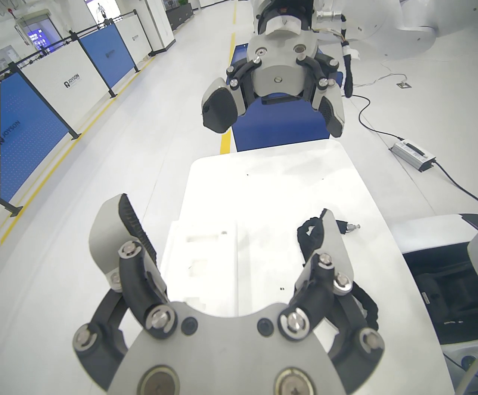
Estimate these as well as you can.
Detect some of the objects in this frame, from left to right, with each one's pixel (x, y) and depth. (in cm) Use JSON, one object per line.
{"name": "white partition panel", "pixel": [66, 77], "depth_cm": 254.5}
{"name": "blue partition panel", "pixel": [105, 46], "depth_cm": 325.3}
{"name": "white partition panel", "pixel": [130, 28], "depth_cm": 391.5}
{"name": "black planter box", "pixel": [176, 16], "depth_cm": 517.9}
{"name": "blue partition panel", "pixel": [262, 125], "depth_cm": 72.0}
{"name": "silver power adapter", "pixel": [422, 160], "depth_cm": 116.8}

